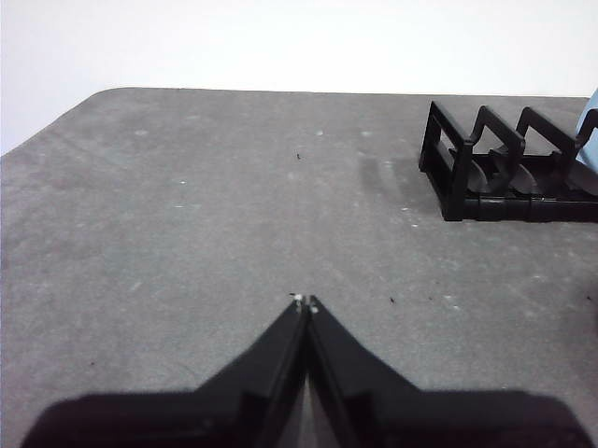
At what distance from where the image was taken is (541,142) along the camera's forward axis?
0.559 metres

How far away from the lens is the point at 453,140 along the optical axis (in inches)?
15.66

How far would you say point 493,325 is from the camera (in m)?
0.286

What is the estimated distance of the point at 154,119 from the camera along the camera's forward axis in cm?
62.3

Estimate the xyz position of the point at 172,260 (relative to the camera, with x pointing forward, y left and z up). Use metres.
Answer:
(0.340, 0.107, -0.029)

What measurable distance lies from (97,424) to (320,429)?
64mm

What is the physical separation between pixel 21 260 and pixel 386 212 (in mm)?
315

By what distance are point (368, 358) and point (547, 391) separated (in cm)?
20.8

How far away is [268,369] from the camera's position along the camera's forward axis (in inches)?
3.41

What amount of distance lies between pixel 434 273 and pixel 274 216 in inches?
6.11

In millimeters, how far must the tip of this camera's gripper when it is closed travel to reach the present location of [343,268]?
208

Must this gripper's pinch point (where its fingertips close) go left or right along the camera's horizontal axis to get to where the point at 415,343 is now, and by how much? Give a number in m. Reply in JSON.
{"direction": "right", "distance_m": 0.071}

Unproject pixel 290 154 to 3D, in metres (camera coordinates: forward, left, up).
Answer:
(0.528, 0.020, 0.088)

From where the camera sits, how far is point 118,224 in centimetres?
38.3

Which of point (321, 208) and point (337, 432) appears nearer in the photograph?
point (337, 432)

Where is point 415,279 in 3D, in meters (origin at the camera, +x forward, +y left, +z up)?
(0.328, -0.085, -0.043)

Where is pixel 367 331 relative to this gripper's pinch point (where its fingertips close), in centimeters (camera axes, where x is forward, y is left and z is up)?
(14.9, -4.1, -4.4)

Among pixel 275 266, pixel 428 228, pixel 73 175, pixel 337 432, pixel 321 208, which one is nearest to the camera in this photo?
pixel 337 432

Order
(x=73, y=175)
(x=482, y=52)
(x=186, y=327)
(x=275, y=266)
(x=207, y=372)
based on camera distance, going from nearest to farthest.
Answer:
1. (x=207, y=372)
2. (x=186, y=327)
3. (x=275, y=266)
4. (x=73, y=175)
5. (x=482, y=52)

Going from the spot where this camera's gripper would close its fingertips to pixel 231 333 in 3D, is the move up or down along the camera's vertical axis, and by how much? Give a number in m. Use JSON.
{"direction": "down", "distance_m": 0.044}

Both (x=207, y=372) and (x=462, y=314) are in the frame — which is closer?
(x=207, y=372)

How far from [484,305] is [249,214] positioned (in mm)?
218

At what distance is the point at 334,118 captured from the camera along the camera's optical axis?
2.127 ft

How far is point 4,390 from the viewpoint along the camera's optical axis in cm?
23.9

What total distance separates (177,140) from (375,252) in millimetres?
329

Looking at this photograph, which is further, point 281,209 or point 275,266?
point 281,209

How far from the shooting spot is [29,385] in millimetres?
242
